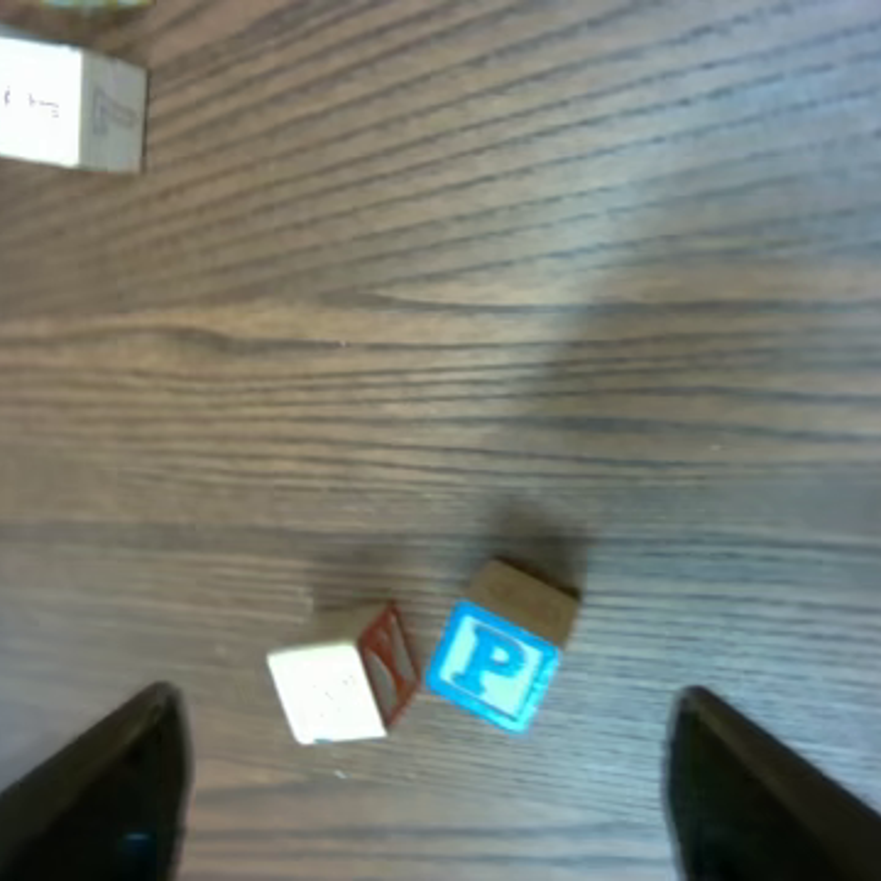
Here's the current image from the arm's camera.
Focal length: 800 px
Operator: The blue-P block @ (x=493, y=669) is how far from the camera?
Robot: around 8.0 inches
Operator: Which way is the blue-P block @ (x=493, y=669), left or right of the gripper jaws?
Robot: right
